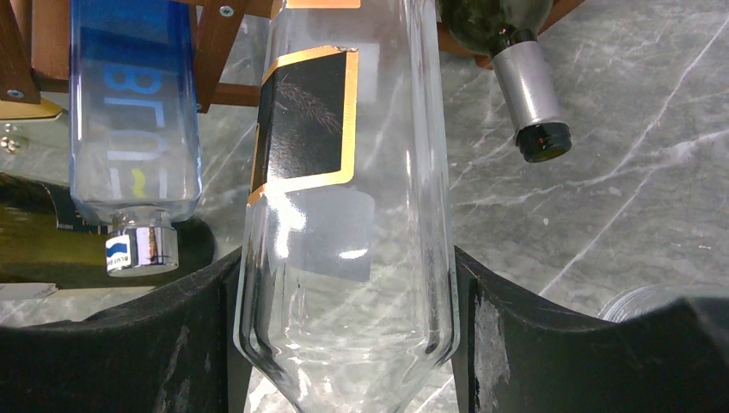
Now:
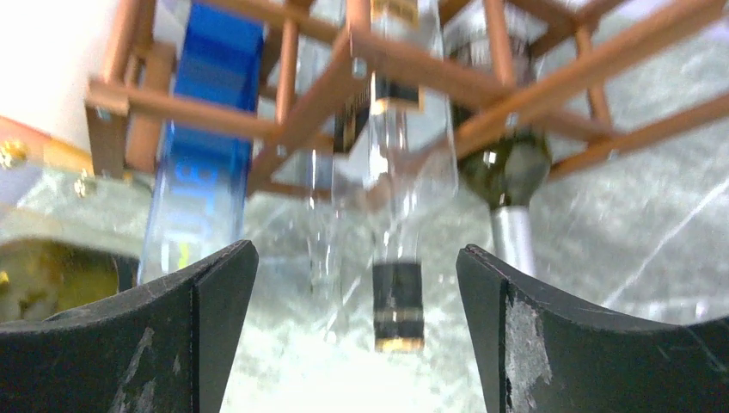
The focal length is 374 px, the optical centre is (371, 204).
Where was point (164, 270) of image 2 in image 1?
[104, 172]
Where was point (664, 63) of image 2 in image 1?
out of view
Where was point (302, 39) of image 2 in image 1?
out of view
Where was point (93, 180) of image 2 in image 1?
[19, 133]
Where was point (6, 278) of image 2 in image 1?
out of view
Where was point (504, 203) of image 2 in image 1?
[506, 43]
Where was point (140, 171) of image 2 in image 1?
[57, 78]
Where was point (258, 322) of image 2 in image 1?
hidden
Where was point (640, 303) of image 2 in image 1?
[666, 145]
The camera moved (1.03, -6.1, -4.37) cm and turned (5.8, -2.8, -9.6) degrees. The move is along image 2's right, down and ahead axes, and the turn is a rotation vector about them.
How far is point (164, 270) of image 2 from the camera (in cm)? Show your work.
Same point in image 1: (104, 172)
Lens distortion: small
With the camera's turn undone = (104, 172) rotated by (-5.8, 2.8, 9.6) degrees = (138, 169)
Shift in y = 169 − 270 = -101 px
Pixels from centre = 169 − 204 = -35 px
Depth = (focal length × move down − pixels from centre × move ahead) ÷ shift = (374 × (-6.1) − (-35) × (-4.37)) ÷ (-101) = (-2281.4 − 152.95) ÷ (-101) = -2434.35 ÷ (-101) = 24.1 cm
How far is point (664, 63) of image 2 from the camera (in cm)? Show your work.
Same point in image 1: out of view, so can't triangulate
Depth ≈ 36.8 cm
